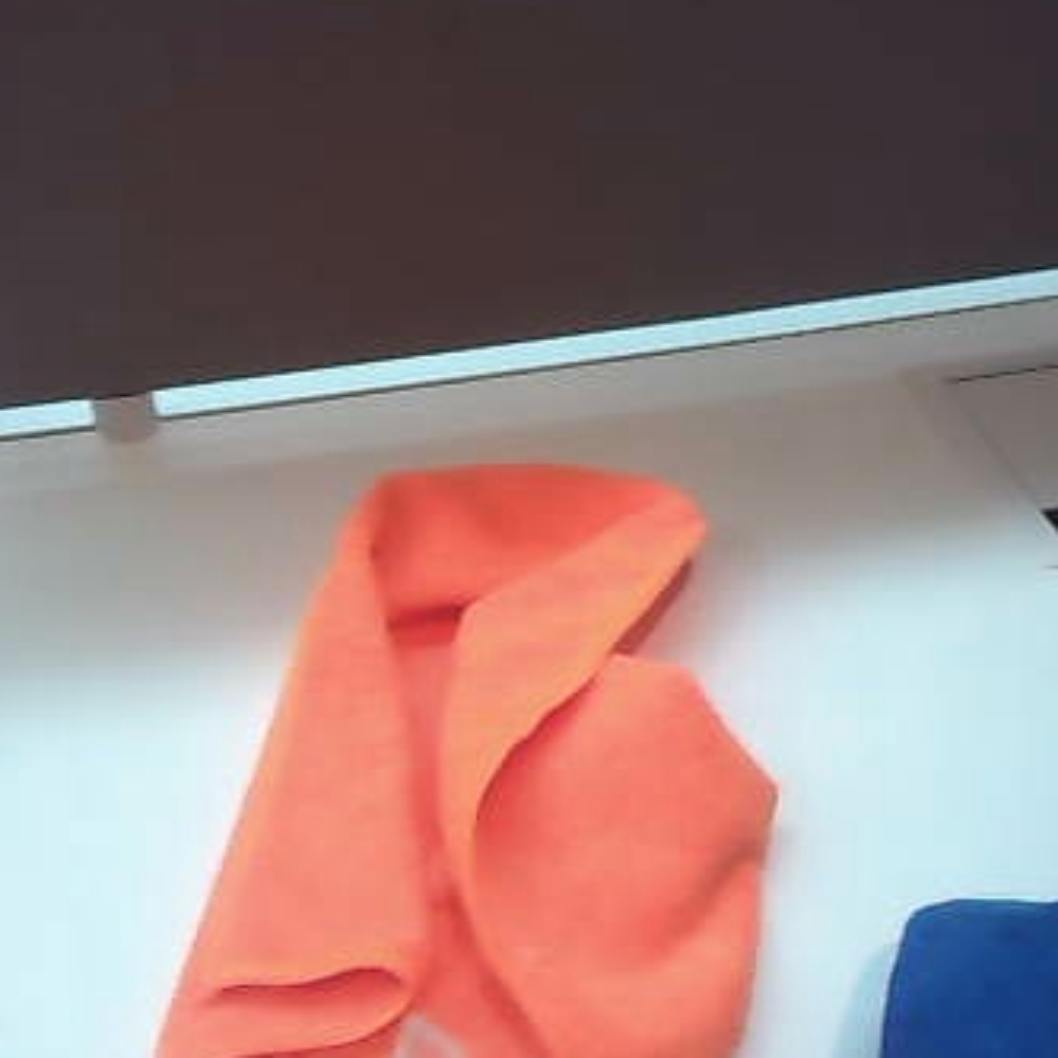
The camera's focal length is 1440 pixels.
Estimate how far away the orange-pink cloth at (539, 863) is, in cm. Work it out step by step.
Actual size: about 14.8 cm
Edges: (239, 813), (759, 900)
Size in the image = sqrt((759 - 239)^2 + (900 - 813)^2) = 527 px
Distance from the camera = focal length * actual size / size in the image = 1440 * 14.8 / 527 = 40.4 cm
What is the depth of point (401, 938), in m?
0.36
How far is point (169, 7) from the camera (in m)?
0.43
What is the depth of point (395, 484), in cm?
47.8
